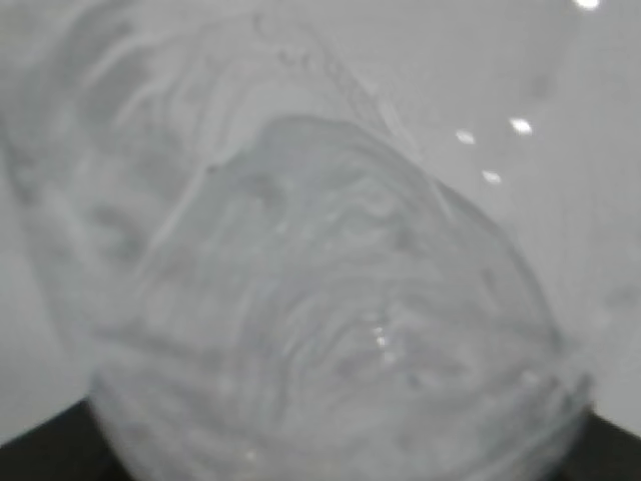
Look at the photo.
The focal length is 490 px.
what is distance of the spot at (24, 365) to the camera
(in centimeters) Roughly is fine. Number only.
24
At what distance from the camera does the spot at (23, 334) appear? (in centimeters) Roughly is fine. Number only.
25
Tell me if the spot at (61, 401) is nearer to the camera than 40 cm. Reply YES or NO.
YES
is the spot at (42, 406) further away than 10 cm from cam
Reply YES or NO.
YES
